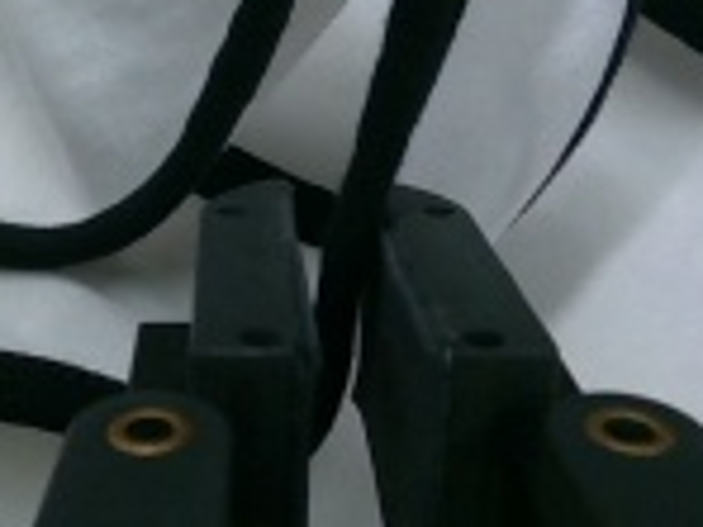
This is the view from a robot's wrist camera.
Query: Compare the spot at (168, 130) with the spot at (263, 377): which one is closer to the camera?
[A] the spot at (168, 130)
[B] the spot at (263, 377)
Result: [B]
Query: Estimate, in the real 3D scene, the distance from the spot at (168, 130) to the spot at (624, 443).
[A] 0.086 metres
[B] 0.051 metres
Result: [A]
Query: When you look at this photo, can you tell me which of the two, the spot at (672, 329) or the spot at (681, 486), is positioned farther away from the camera that took it?
[A] the spot at (672, 329)
[B] the spot at (681, 486)
Result: [A]
Query: How far into the scene is the spot at (562, 472), counting from the camera?
[A] 0.580 metres
[B] 0.069 metres
[C] 0.285 metres
[D] 0.140 metres
Result: [B]
Query: Determine the distance from the spot at (562, 472) to the spot at (672, 329).
[A] 0.042 metres
[B] 0.127 metres
[C] 0.073 metres
[D] 0.024 metres
Result: [C]
Query: In this picture, how far from the camera is the spot at (287, 130)?
[A] 0.142 metres
[B] 0.207 metres
Result: [A]
Query: How far does the camera sit from the spot at (624, 443)?
[A] 0.041 metres
[B] 0.133 metres
[C] 0.241 metres
[D] 0.074 metres
Result: [D]
